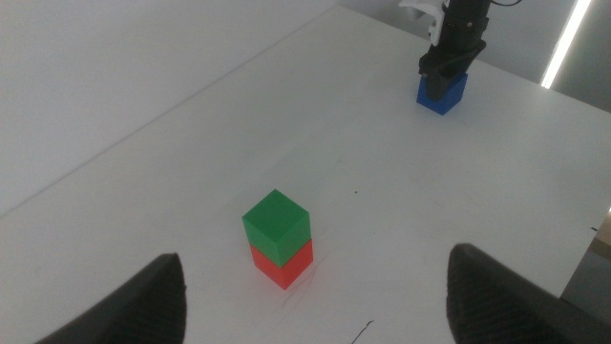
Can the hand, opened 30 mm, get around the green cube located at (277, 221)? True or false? false
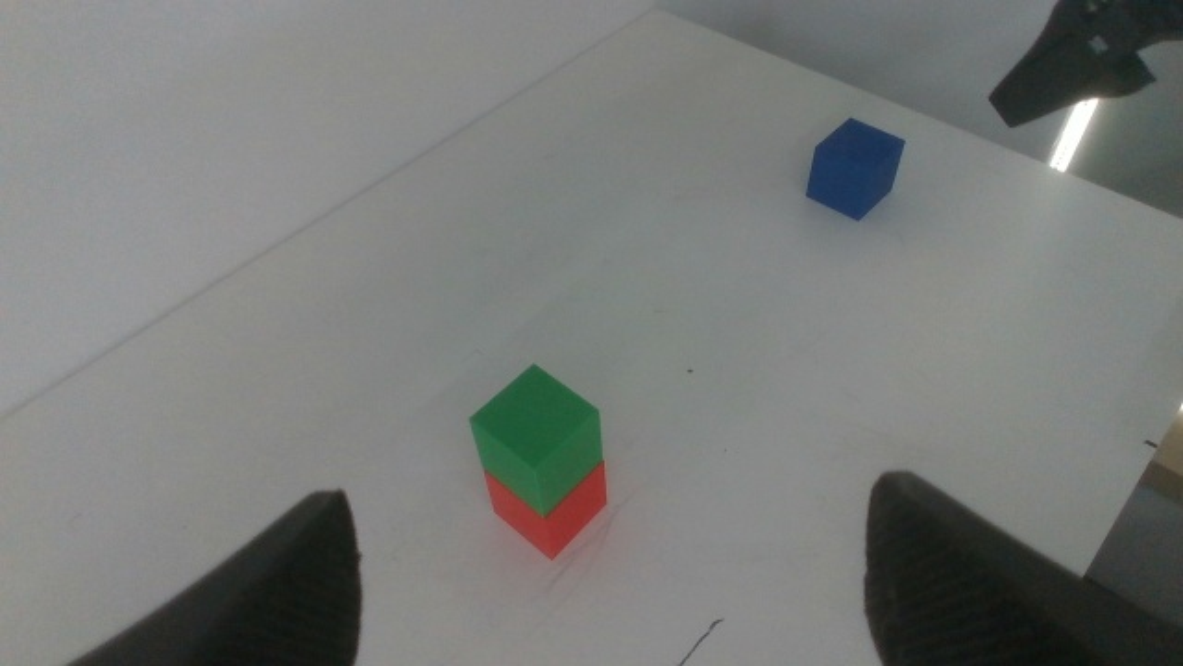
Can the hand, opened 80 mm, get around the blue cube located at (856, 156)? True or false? true
